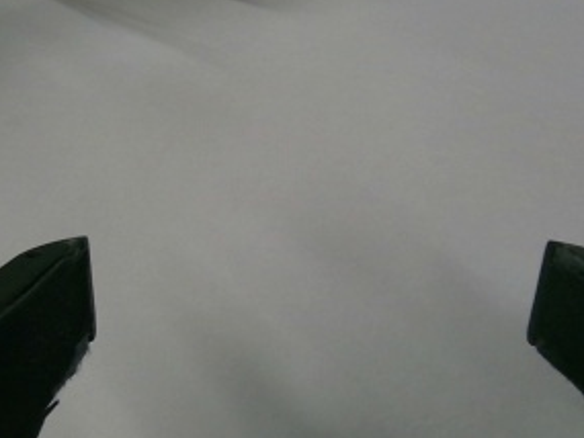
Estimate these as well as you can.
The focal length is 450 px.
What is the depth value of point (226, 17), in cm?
Roughly 31.0 centimetres from the viewpoint.
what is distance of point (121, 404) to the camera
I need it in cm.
About 15.0 centimetres from the camera.
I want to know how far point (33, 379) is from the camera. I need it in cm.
That's 6.5 centimetres.
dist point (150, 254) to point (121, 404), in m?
Straight line: 0.062 metres.
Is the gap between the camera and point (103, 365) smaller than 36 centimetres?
yep
